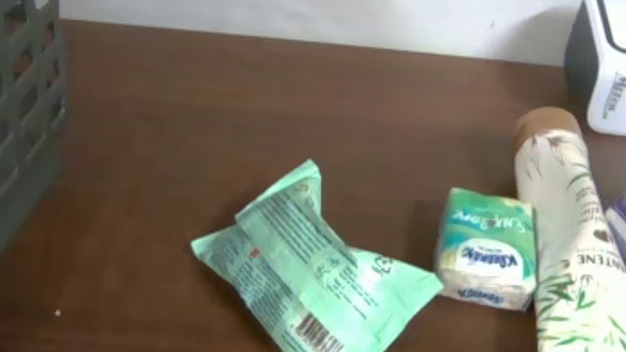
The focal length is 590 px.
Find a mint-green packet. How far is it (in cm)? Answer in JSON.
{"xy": [313, 280], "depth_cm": 27.9}
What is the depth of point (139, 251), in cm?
34.2
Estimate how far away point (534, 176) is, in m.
0.39
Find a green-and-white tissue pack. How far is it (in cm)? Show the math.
Location: (487, 250)
Edge pixels: (439, 240), (535, 259)
Span in the image = √((535 - 439)² + (259 - 240)²) = 98 px
Real span ≈ 5.3 cm
Depth = focal length · real span / span in the image = 590 · 5.3 / 98 = 31.9 cm
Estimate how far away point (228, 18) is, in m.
0.59
